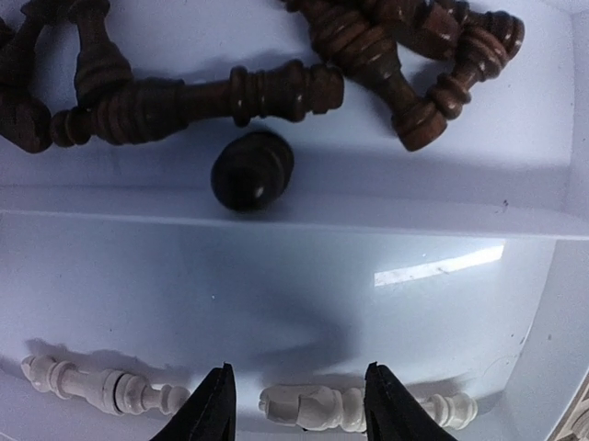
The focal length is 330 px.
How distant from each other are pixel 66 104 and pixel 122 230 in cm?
4.5

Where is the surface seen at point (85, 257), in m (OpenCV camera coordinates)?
(-0.071, 0.012, 0.094)

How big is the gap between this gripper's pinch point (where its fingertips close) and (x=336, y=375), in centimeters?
1.9

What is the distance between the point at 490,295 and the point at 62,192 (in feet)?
0.490

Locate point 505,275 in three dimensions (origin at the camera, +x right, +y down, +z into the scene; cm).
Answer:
(7.4, 1.9, 9.8)

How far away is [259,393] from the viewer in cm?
10.9

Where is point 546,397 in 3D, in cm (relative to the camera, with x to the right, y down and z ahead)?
(9.8, 6.9, 8.7)

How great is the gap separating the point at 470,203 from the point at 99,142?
0.377 feet

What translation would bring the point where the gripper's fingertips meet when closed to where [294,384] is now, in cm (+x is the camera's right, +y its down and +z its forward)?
(-0.1, 0.9, 1.4)

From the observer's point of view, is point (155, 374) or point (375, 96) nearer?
point (375, 96)

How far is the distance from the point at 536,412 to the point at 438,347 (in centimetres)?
5.7

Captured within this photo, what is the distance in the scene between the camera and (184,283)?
0.316ft

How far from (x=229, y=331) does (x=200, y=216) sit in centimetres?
4.3

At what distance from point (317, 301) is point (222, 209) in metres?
0.041

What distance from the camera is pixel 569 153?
0.086 m

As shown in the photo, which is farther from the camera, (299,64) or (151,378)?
(151,378)

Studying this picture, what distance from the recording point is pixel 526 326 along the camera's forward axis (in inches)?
4.13

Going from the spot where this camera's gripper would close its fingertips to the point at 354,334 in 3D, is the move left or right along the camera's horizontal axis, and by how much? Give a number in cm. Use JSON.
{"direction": "right", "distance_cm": 1.8}

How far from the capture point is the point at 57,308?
100mm

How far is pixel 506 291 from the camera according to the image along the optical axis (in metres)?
0.100

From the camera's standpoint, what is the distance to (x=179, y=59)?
0.080 metres

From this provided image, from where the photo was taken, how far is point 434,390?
4.38 inches

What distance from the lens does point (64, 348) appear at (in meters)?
0.105

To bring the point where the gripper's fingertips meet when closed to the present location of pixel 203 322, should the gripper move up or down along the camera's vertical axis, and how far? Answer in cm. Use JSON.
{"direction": "up", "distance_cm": 1.7}
